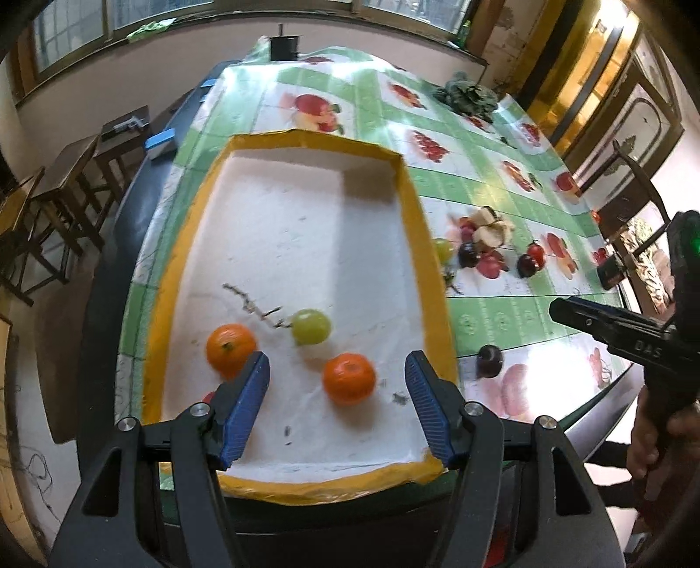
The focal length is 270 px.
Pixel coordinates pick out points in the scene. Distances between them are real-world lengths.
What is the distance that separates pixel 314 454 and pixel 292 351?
0.076m

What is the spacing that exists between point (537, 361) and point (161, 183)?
461 millimetres

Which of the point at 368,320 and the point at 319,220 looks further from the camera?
the point at 319,220

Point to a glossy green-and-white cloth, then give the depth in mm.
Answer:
(442, 184), 327 mm

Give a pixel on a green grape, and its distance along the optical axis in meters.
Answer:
[310, 327], 0.180 meters

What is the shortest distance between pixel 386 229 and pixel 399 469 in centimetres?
21.1

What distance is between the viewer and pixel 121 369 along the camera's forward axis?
0.137 meters

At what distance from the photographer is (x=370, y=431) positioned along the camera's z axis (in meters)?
0.171

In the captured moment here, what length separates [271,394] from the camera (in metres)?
0.172

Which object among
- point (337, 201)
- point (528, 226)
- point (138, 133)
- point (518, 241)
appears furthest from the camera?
point (138, 133)

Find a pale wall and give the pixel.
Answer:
[145,83]

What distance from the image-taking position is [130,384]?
0.454ft

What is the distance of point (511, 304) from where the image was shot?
0.833ft

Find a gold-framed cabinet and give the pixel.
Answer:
(582, 91)

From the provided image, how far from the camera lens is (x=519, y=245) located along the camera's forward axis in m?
0.306

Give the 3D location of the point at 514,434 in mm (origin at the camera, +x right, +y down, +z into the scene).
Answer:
(56, 47, 62)

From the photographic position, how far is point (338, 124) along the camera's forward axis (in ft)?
1.082

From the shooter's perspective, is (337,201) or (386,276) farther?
(337,201)

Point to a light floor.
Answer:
(26,437)

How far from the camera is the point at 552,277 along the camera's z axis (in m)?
0.295

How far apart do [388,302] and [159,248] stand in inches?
8.01

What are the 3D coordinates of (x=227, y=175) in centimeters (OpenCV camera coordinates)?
(-11.2, -11.4, 24.4)

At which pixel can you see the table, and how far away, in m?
(109,271), 0.186 m
